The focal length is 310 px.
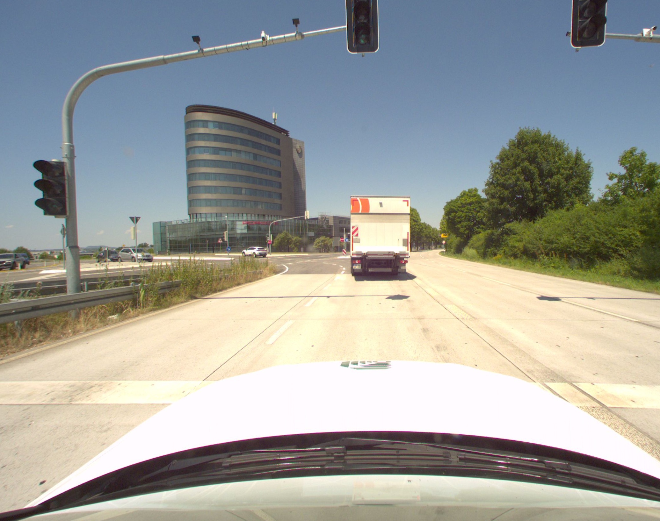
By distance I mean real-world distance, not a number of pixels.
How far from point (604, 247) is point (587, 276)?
13.3ft

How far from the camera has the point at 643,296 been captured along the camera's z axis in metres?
8.54

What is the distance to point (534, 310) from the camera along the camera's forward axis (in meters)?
6.87

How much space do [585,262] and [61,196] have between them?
73.7 feet

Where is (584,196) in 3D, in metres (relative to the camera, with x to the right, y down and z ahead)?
(24.42, -6.03, 26.96)

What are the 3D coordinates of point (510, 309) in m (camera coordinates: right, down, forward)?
(4.34, 1.15, 7.06)

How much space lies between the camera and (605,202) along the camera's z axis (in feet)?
58.8

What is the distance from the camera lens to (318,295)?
32.4 ft

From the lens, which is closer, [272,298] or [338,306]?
[338,306]

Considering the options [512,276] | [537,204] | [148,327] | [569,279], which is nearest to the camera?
[148,327]

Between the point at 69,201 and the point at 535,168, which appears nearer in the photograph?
the point at 69,201

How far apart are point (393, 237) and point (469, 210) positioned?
42.4 metres

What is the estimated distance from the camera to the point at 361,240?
13.1m

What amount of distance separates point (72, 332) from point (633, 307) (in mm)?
12177

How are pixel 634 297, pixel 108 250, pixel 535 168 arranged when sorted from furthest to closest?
pixel 108 250
pixel 535 168
pixel 634 297

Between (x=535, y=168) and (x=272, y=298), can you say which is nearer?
(x=272, y=298)

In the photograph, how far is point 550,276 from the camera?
14265mm

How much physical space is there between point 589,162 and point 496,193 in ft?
28.4

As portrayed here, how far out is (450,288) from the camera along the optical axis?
10.5 meters

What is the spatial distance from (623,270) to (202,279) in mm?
18778

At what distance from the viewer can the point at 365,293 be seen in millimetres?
9821

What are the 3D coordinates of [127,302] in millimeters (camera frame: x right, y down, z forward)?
(-4966, 995, 8342)

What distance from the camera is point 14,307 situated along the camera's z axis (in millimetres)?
5648
